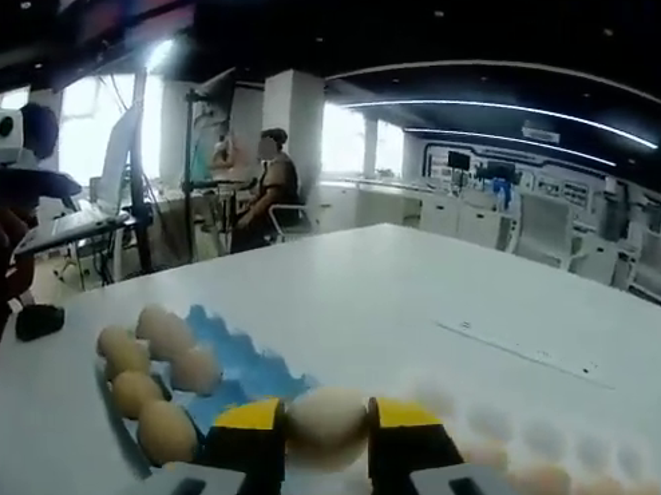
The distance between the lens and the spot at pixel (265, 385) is 20.4 cm.
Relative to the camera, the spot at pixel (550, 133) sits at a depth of 430.1 cm.
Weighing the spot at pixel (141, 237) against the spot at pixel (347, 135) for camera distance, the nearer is the spot at pixel (141, 237).
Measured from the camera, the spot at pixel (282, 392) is 20.1 cm away.
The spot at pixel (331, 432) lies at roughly 8.9 cm from the camera.
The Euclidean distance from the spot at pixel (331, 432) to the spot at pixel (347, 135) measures 592.5 cm.
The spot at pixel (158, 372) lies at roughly 18.0 cm from the camera.
